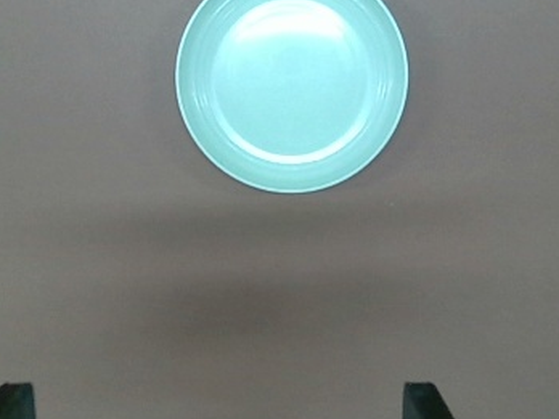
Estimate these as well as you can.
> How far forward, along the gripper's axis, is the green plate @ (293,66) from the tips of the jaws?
39.6 centimeters.
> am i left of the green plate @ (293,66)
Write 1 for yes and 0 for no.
1
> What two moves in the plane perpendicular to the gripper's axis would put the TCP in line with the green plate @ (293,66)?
3.8 centimeters right and 11.1 centimeters up.
